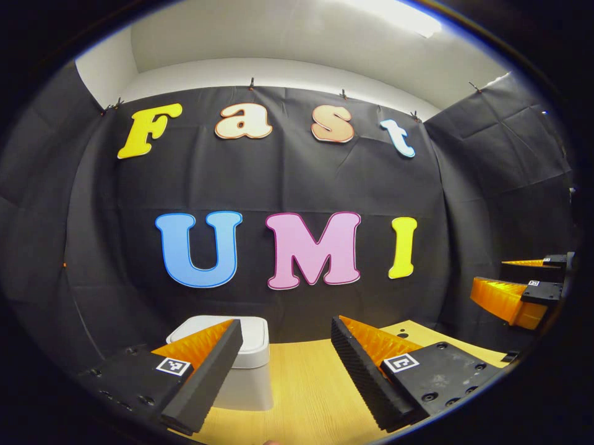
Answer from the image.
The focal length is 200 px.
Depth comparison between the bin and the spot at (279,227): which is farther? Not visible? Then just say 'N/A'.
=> spot at (279,227)
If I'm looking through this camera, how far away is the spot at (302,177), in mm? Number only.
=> 731
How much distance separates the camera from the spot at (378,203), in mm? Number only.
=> 774
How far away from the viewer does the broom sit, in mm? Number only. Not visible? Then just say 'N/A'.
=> N/A
